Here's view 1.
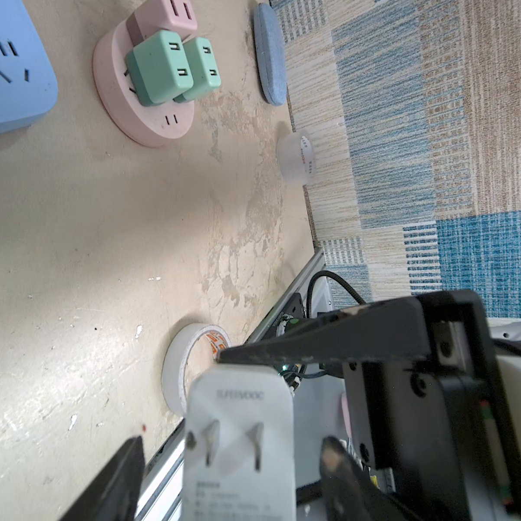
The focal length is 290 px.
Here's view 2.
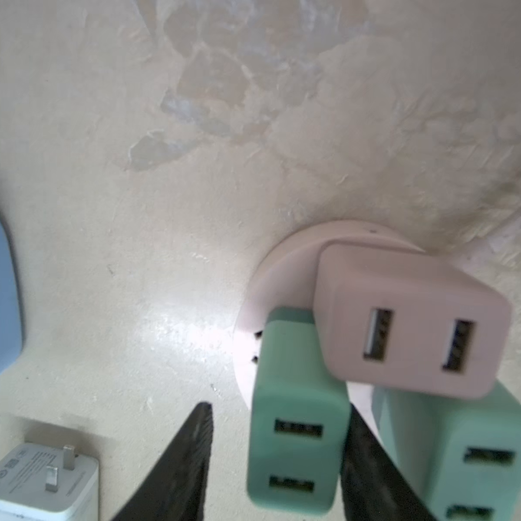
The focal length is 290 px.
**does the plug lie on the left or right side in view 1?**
Left.

